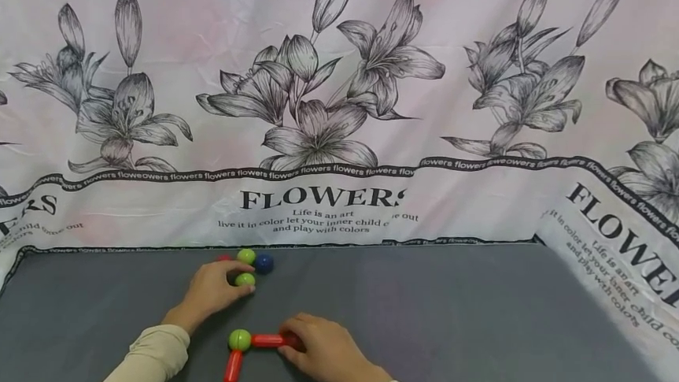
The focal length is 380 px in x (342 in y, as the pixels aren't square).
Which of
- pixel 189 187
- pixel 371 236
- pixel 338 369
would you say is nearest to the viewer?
pixel 338 369

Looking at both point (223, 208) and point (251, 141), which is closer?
point (251, 141)

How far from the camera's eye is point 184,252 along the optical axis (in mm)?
702

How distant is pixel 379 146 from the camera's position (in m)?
0.614

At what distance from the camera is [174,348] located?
44.5 centimetres

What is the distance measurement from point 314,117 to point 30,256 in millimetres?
615

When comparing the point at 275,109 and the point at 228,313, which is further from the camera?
the point at 228,313

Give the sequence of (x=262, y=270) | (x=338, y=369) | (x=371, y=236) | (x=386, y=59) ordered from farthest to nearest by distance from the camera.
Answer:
(x=371, y=236), (x=262, y=270), (x=386, y=59), (x=338, y=369)

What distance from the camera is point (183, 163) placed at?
0.567 meters

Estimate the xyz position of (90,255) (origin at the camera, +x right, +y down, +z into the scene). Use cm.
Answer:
(-47.8, 13.9, 66.7)

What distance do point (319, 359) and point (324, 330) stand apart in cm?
4.1

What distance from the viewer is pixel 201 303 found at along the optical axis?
52.2cm

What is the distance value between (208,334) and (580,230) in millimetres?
668

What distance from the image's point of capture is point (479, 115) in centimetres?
71.2

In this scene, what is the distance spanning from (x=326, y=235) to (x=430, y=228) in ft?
0.649

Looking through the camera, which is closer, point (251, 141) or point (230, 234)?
point (251, 141)

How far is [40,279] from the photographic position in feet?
1.978

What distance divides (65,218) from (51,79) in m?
0.276

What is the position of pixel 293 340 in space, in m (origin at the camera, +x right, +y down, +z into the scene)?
(-0.068, 0.242, 0.557)

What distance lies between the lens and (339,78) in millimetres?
525

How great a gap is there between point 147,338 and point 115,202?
27.8cm

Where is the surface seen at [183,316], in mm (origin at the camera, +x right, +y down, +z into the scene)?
(-213, 192, 496)

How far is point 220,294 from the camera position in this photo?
21.66 inches
